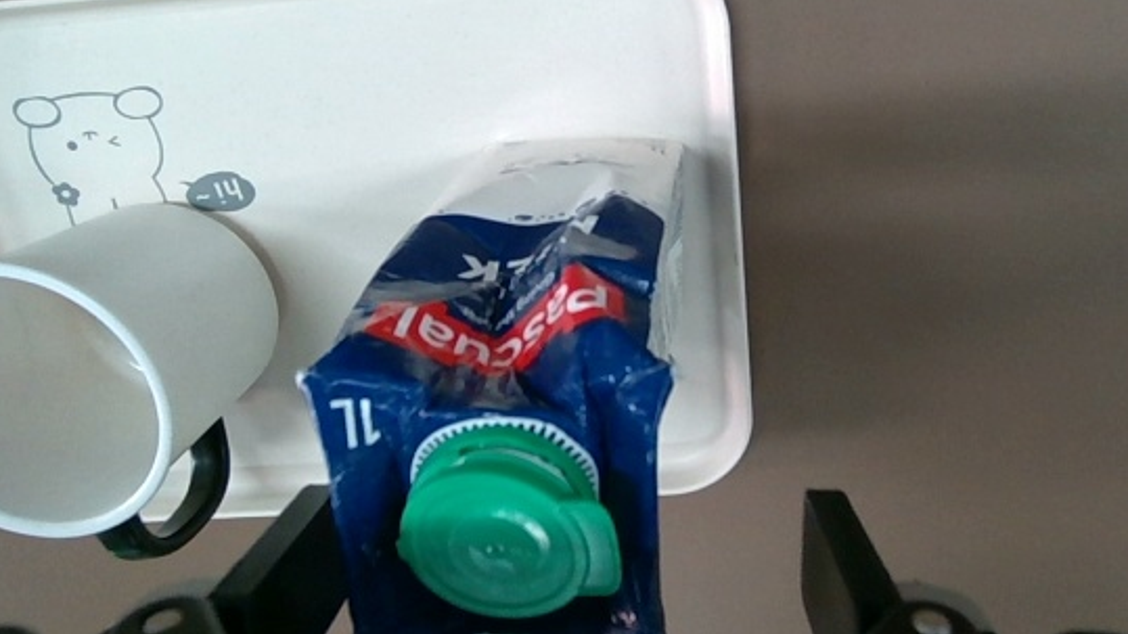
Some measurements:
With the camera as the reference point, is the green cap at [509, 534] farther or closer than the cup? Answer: closer
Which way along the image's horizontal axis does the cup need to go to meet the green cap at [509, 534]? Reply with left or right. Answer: right
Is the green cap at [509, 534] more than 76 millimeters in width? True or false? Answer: false
